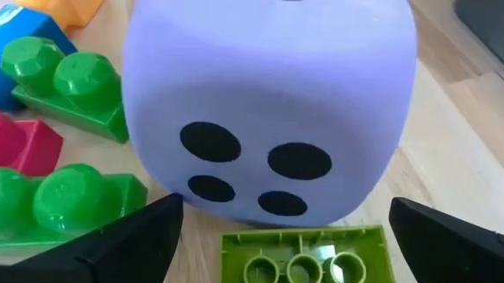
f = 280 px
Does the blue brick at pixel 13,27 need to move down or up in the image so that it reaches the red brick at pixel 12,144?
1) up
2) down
2
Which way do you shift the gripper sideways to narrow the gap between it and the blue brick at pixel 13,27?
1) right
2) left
2
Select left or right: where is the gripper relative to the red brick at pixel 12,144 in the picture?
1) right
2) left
1
